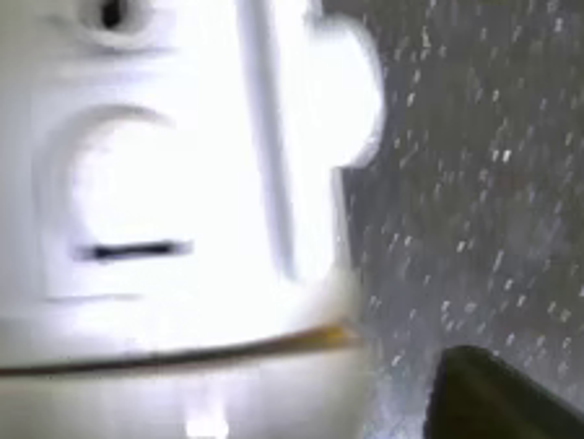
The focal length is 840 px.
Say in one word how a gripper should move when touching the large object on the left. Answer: Gently
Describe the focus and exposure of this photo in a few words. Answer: Blurry, with overexposed white areas
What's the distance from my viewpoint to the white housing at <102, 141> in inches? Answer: 2.7
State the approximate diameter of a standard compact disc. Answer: About 12 centimetres
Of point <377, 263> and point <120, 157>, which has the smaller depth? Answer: point <120, 157>
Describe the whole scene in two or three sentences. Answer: A large, glossy white object with rounded raised parts and a dark slot fills the left side of the view. To its right is a grey surface covered in small light flecks. A dark shape pokes in at the bottom right corner.
